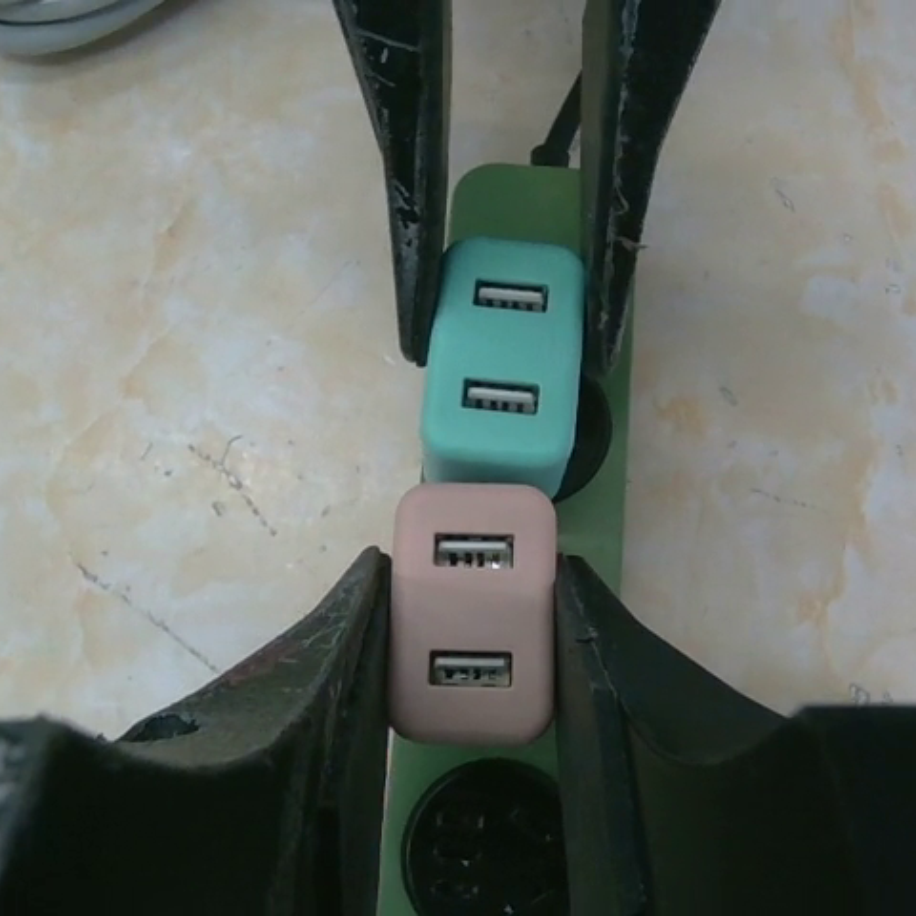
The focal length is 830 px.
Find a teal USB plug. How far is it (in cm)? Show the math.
Location: (506, 333)
Edge pixels: (493, 481), (517, 240)
Apparent size = √((517 − 493)² + (481 − 240)²) = 242 px
Physical size ≈ 4.2 cm
Depth = focal length × physical size / apparent size = 830 × 4.2 / 242 = 14.4 cm
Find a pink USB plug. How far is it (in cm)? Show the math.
Location: (472, 539)
Edge pixels: (469, 742), (475, 485)
Apparent size = √((475 − 469)² + (742 − 485)²) = 257 px
Physical size ≈ 3.9 cm
Depth = focal length × physical size / apparent size = 830 × 3.9 / 257 = 12.6 cm
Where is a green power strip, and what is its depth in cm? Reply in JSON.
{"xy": [518, 201], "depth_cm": 19.0}
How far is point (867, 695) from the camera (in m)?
0.21
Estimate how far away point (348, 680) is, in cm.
10.1
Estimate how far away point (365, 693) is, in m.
0.11
